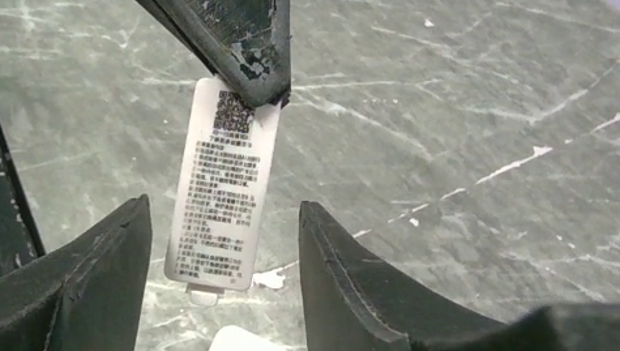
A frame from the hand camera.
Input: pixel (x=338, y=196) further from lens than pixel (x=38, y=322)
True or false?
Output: True
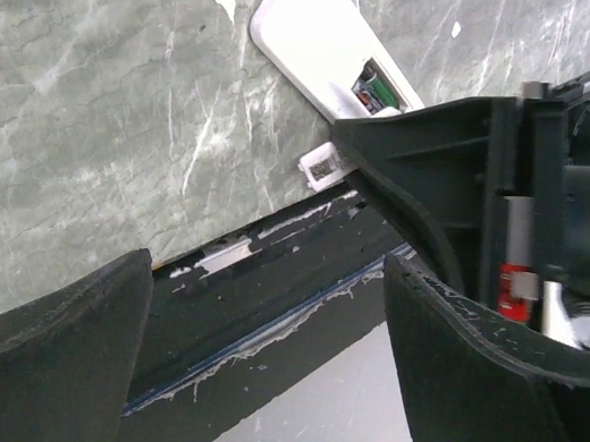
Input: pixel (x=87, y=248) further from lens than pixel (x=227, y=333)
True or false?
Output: False
